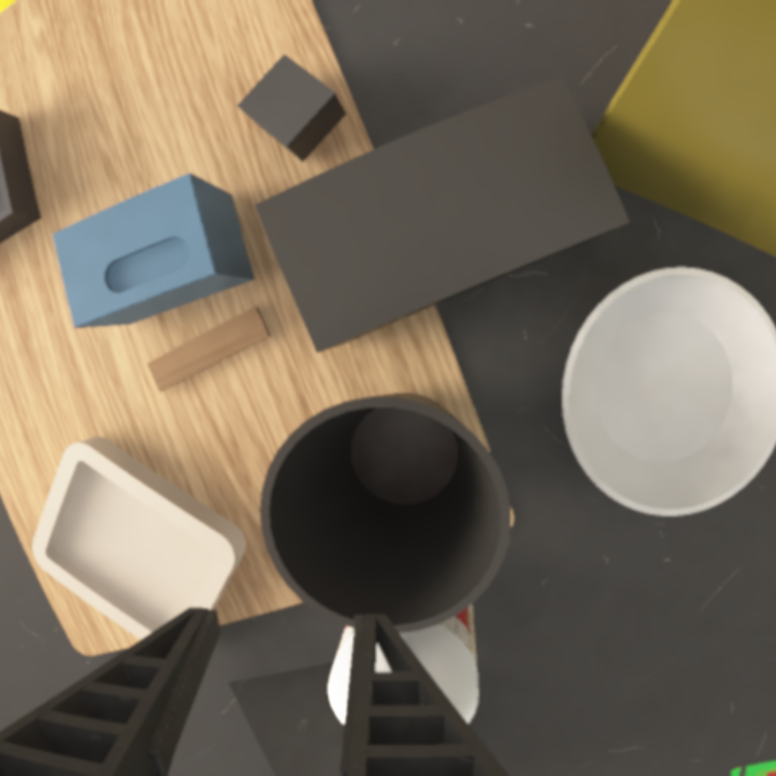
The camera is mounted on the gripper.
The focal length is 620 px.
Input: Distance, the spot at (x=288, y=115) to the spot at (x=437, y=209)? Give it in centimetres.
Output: about 8.1 centimeters
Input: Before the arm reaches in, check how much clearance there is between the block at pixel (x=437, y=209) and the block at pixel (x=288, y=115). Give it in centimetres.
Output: about 2.5 centimeters
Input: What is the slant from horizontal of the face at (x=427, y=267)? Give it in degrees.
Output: about 0°
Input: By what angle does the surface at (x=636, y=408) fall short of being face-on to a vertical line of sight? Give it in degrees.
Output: about 0°
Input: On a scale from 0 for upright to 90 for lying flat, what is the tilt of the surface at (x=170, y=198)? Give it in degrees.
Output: about 90°
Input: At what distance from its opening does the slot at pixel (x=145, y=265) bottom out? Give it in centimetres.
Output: about 0.3 centimeters
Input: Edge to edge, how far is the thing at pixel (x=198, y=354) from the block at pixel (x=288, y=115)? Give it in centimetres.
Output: about 6.8 centimeters
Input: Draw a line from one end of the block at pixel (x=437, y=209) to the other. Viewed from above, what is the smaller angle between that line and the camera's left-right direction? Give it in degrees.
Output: about 23°
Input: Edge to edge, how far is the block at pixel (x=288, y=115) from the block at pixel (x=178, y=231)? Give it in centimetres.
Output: about 3.2 centimeters
